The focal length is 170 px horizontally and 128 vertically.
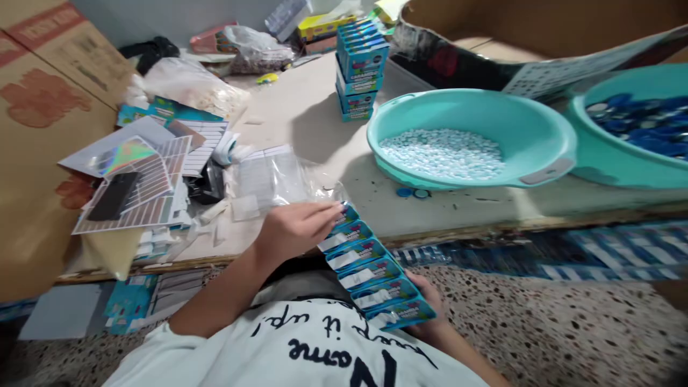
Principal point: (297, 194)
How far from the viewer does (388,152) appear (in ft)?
1.337

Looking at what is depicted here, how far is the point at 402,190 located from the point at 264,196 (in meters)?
0.325

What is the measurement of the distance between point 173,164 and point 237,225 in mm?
272

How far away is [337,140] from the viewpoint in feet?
1.613

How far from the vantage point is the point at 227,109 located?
1.785 ft

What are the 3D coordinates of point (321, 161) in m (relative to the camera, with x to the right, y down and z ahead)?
(0.064, -0.118, 0.463)

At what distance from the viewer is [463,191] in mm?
365

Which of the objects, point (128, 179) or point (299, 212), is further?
point (128, 179)

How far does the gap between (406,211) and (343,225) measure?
0.206 m

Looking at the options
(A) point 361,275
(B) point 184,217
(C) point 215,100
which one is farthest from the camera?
(C) point 215,100

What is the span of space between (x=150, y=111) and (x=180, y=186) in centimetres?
35.1

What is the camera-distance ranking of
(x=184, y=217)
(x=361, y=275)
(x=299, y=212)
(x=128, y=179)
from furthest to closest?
(x=128, y=179), (x=184, y=217), (x=361, y=275), (x=299, y=212)

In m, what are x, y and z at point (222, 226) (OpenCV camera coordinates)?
(-0.184, 0.105, 0.419)

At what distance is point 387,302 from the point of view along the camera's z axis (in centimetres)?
22.2

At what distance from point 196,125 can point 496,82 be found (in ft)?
2.384

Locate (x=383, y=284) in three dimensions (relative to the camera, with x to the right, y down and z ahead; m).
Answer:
(0.114, 0.158, 0.226)

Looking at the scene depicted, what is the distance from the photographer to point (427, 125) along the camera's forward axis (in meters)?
0.441

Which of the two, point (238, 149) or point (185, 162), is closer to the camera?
point (185, 162)

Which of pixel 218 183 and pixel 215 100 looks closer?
pixel 218 183

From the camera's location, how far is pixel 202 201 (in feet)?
1.449

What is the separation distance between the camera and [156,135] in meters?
0.479

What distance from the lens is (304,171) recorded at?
1.499 feet

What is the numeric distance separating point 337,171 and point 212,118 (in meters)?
0.426
